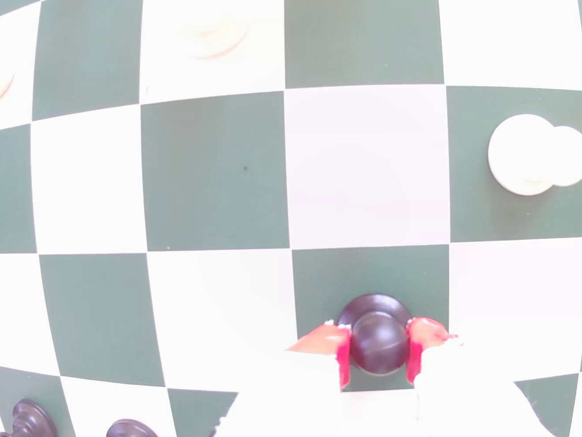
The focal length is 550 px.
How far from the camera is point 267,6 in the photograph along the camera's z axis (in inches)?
4.85

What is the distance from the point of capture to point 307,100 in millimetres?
124

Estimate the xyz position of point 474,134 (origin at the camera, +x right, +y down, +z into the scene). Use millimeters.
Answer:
(42, -20, 120)

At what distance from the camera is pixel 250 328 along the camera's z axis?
13.1 centimetres

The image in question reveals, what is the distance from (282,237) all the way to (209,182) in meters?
0.022

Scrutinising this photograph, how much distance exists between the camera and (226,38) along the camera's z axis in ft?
0.399

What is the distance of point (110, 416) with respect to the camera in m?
0.140

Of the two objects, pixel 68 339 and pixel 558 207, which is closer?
pixel 558 207

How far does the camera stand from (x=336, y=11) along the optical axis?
0.121 meters

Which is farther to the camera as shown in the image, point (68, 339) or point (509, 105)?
point (68, 339)

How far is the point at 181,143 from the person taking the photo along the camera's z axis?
0.129 meters

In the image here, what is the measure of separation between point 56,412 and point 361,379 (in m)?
0.097

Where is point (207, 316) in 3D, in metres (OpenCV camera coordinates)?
(-0.021, 0.024, 0.133)

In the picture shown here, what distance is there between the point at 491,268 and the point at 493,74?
47 mm

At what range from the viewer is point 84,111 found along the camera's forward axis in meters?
0.132

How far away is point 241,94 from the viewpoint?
0.126 m

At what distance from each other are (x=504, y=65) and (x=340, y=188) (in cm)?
5.0

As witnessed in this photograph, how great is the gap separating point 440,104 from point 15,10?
0.428 feet

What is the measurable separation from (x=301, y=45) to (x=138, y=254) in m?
0.066

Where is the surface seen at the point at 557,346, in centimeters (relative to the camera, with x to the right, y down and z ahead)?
(6.7, 3.3, 12.2)
